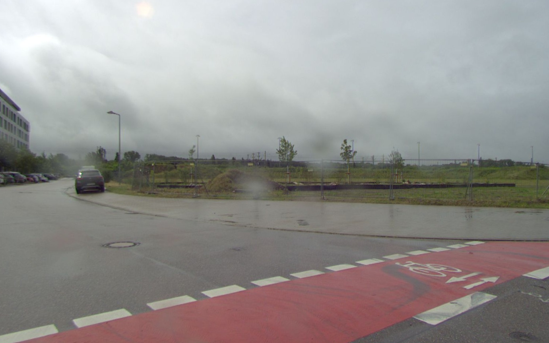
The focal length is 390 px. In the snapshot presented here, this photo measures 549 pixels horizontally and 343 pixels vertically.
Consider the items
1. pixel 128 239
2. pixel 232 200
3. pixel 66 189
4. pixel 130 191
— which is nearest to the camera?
pixel 128 239

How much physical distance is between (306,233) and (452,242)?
3278mm

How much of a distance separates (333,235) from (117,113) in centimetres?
3636

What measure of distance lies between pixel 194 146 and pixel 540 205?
1739 inches

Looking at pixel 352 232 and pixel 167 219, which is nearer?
pixel 352 232

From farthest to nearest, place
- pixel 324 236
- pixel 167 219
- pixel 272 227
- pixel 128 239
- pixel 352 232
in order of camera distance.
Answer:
pixel 167 219, pixel 272 227, pixel 352 232, pixel 324 236, pixel 128 239

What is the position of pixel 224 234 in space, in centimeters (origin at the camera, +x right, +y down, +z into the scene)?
(-124, 148, 964)

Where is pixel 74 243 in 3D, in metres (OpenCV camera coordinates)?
(-3.98, 1.37, 7.73)

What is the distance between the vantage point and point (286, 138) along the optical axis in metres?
51.9

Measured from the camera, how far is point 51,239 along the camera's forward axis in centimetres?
817

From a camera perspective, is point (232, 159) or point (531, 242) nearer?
point (531, 242)

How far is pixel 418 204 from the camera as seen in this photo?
1725 centimetres

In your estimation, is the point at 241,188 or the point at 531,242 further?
the point at 241,188

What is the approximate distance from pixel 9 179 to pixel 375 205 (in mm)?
46915

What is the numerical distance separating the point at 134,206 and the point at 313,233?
1099 centimetres

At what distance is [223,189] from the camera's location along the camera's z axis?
26.3 meters

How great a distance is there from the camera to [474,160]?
59.0ft

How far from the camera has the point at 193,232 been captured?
9.74 meters

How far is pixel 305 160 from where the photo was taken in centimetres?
2032

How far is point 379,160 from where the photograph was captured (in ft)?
64.6

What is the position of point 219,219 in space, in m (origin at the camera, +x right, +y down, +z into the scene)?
(-1.92, 1.60, 13.70)

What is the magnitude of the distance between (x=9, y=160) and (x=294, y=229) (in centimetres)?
5325

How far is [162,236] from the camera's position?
8.79m
